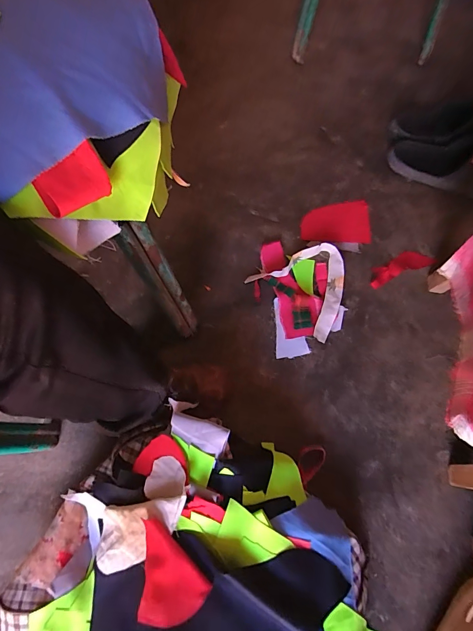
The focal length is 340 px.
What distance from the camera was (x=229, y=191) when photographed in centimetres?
76.2

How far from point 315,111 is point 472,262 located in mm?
544

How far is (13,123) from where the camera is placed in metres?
0.24

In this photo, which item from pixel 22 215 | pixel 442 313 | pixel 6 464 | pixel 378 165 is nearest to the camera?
pixel 22 215

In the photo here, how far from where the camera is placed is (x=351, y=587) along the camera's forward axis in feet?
1.52

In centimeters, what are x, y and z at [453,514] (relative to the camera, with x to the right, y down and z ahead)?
(34.9, 31.9, 55.2)

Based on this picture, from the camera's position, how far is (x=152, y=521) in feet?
1.48

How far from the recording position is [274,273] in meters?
0.68

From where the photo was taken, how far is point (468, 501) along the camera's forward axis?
558 mm

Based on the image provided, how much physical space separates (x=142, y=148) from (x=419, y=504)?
64.3cm

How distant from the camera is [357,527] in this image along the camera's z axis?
548mm

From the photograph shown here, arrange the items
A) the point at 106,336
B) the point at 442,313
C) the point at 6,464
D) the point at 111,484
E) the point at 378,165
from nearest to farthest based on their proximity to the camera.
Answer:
the point at 106,336 → the point at 111,484 → the point at 6,464 → the point at 442,313 → the point at 378,165

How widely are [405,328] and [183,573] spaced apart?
1.779 ft

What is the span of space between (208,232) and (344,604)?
638 mm

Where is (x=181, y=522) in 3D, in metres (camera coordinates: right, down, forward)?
(-0.073, 0.274, 0.454)

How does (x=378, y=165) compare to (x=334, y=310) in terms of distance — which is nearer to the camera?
(x=334, y=310)

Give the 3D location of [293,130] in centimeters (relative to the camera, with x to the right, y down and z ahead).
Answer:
(13.9, -44.6, 83.1)

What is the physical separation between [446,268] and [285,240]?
0.30 m

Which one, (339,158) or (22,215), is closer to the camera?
(22,215)

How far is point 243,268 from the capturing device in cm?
69.1

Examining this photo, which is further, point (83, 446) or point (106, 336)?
point (83, 446)

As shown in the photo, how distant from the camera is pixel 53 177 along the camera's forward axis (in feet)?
0.81

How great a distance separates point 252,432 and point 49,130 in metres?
0.49
